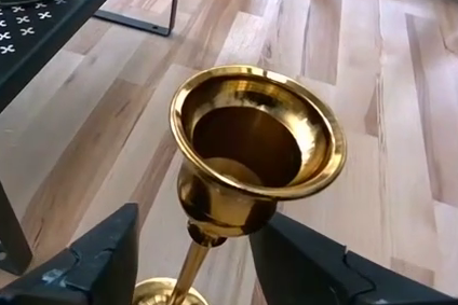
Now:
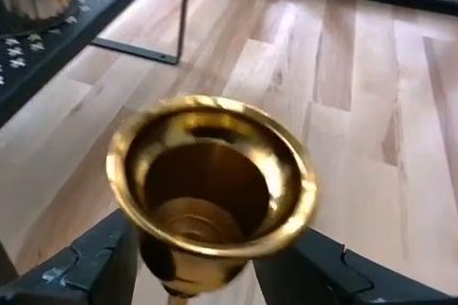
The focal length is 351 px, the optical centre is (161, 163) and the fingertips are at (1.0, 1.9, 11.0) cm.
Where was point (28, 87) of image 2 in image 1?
[41, 56]
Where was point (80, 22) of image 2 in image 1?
out of view
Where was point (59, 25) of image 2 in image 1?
out of view
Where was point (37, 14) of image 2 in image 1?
out of view
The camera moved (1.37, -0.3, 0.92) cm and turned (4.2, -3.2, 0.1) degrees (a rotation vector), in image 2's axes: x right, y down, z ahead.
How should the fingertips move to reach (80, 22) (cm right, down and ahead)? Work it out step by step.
Match in image 1: out of view, so can't triangulate
Estimated depth ≈ 20.4 cm
Right of the camera = (x - centre x) · depth / focal length = (80 - 161) · 20.4 / 351 = -4.7 cm
Down from the camera = (y - centre y) · depth / focal length = (22 - 163) · 20.4 / 351 = -8.2 cm
From the fingertips = (right, down, depth) - fingertips = (-4.7, -8.2, 20.4) - (1.0, 1.9, 11.0) = (-5.7, -10.1, 9.4) cm
Between the fingers? no
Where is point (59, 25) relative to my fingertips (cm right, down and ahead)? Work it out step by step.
Match in image 1: out of view, so can't triangulate
Estimated depth ≈ 20.0 cm
Right of the camera = (x - centre x) · depth / focal length = (59 - 161) · 20.0 / 351 = -5.8 cm
Down from the camera = (y - centre y) · depth / focal length = (25 - 163) · 20.0 / 351 = -7.9 cm
From the fingertips = (right, down, depth) - fingertips = (-5.8, -7.9, 20.0) - (1.0, 1.9, 11.0) = (-6.8, -9.8, 9.0) cm
Between the fingers? no
